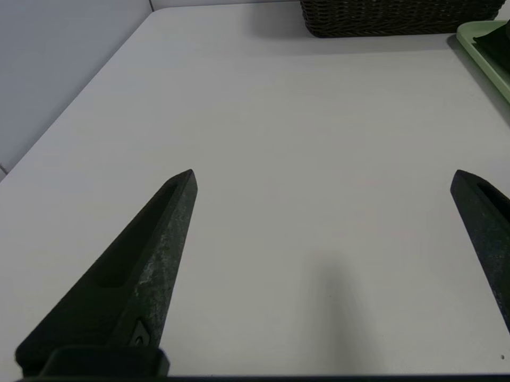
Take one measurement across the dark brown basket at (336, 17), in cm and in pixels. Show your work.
Real span ≈ 23.0 cm
Edges: (304, 18), (493, 18)
Span in pixels = 493 - 304 = 189 px
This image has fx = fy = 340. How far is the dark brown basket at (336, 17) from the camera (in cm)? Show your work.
Depth = focal length · real span / span in pixels = 340 · 23.0 / 189 = 41.4 cm
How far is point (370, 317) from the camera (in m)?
0.181
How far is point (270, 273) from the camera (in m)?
0.203
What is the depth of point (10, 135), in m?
0.290
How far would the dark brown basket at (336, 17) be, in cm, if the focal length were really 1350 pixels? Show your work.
Depth = focal length · real span / span in pixels = 1350 · 23.0 / 189 = 164.3 cm
